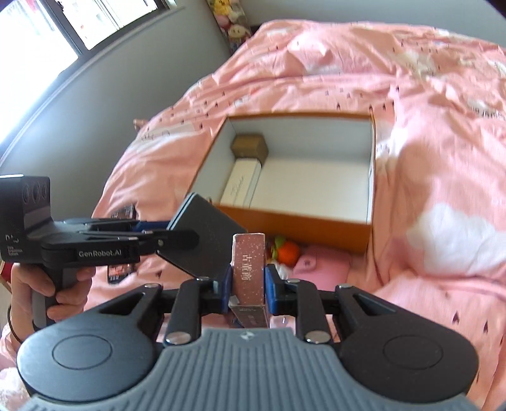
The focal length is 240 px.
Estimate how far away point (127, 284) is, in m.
0.358
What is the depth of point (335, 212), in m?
0.412
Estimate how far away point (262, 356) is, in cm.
4.8
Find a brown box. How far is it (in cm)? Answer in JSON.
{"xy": [246, 146], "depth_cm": 48.7}
